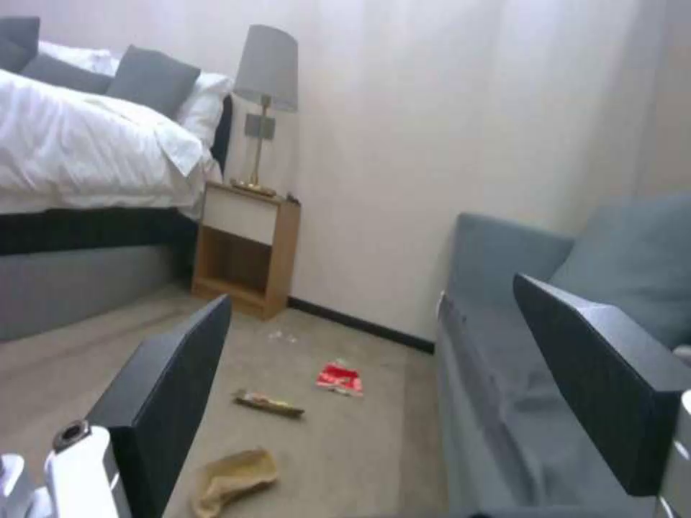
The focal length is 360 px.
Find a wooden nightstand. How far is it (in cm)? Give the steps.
Position in the image: (248, 231)
Endpoints: (197, 244), (293, 260)
Size in the image = sqrt((293 - 197)^2 + (260 - 244)^2) = 97 px
Real size: about 47.9 cm
Depth = focal length * real size / size in the image = 360 * 47.9 / 97 = 177.8 cm
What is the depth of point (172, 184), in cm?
147.5
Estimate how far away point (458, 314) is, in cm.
105.3
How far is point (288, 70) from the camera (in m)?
1.683
